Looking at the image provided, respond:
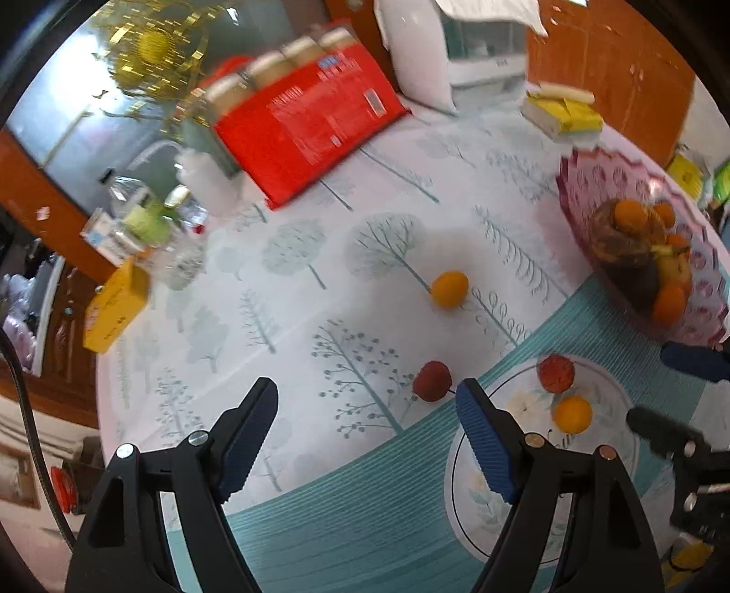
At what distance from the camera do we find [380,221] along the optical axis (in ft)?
1.033

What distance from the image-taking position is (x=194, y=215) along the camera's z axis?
15.90 inches

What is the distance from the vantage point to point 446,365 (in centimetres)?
23.1

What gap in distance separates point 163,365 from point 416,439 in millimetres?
331

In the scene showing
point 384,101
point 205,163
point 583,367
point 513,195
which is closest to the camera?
point 583,367

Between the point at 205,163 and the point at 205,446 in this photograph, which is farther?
the point at 205,163

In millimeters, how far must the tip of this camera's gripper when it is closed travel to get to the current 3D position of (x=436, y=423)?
119

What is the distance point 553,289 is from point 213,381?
37.5 cm

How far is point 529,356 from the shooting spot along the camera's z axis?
215mm

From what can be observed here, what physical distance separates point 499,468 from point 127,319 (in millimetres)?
535

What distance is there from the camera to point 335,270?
0.299 m

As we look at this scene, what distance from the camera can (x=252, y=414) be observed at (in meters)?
0.088

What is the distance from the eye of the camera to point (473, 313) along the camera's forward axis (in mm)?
245

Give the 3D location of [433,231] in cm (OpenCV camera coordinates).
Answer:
(7.6, -8.4, 29.2)

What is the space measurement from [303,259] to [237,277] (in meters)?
0.095

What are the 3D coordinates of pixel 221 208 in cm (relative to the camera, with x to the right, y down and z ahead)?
(-22.8, -16.4, 39.2)

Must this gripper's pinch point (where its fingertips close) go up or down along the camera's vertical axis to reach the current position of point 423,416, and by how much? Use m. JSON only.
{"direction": "down", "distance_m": 0.054}

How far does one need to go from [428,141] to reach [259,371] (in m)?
0.392

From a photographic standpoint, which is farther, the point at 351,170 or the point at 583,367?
the point at 351,170

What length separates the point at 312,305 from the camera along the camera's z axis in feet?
0.944

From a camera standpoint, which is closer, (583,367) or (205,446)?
(205,446)

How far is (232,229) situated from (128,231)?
0.201 metres

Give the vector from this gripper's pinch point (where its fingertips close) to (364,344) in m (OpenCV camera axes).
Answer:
(0.002, -0.002, 0.126)

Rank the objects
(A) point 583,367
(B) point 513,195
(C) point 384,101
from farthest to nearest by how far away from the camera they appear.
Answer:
1. (C) point 384,101
2. (B) point 513,195
3. (A) point 583,367

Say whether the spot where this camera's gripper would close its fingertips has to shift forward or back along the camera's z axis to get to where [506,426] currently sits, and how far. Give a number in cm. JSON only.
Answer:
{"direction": "back", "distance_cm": 5.3}

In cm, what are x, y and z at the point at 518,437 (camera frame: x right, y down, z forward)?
(4.9, 4.0, 7.2)

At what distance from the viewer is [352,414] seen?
0.761ft
